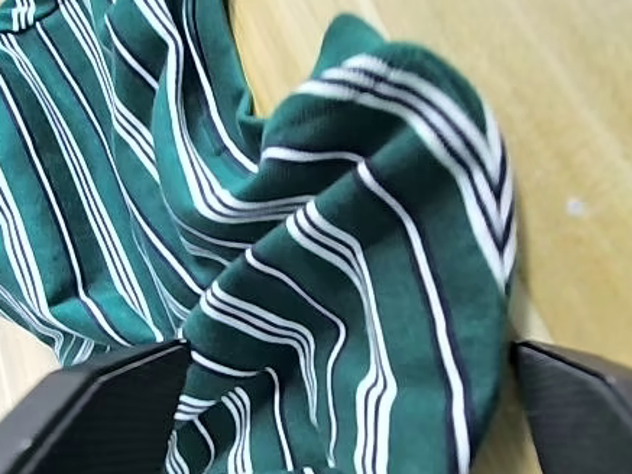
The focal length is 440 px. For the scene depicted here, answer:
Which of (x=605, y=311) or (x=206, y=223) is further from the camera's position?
(x=206, y=223)

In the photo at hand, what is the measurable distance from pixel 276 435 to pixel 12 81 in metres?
0.222

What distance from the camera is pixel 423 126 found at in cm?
9.4

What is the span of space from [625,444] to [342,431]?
68 mm

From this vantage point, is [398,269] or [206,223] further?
[206,223]

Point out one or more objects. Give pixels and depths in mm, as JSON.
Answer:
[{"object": "striped cloth", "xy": [366, 288], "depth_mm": 105}]

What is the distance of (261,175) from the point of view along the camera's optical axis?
4.70 inches

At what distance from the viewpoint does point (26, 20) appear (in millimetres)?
248

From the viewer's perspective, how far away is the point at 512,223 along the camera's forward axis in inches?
3.60

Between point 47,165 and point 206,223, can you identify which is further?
point 47,165

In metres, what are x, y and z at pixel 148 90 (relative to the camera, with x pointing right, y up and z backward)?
(-0.063, 0.054, -0.179)

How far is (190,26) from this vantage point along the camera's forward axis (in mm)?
166

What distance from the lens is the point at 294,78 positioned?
0.144 metres

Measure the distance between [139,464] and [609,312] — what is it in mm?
95

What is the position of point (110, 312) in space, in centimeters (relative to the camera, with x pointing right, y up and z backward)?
(-8.8, -3.3, -19.2)

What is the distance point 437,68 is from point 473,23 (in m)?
0.020

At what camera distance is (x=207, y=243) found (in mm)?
142

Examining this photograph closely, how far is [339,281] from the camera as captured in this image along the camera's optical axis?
0.360 ft
